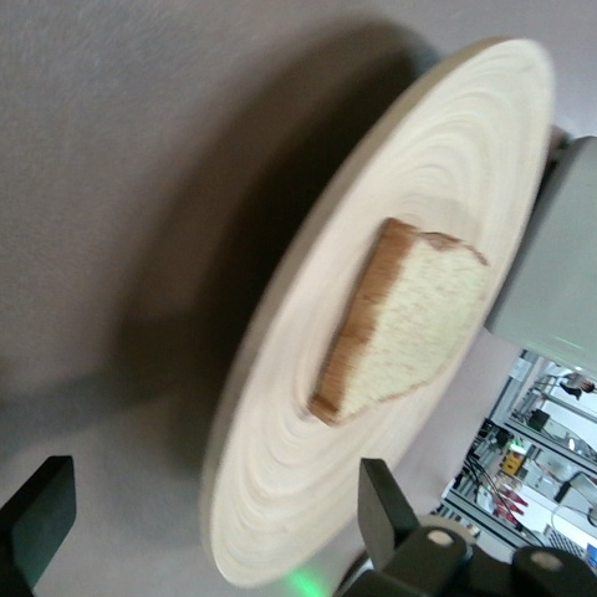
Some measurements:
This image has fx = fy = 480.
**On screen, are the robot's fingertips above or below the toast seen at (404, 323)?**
below

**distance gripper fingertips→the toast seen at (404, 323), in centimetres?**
16.0

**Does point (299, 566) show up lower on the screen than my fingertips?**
yes

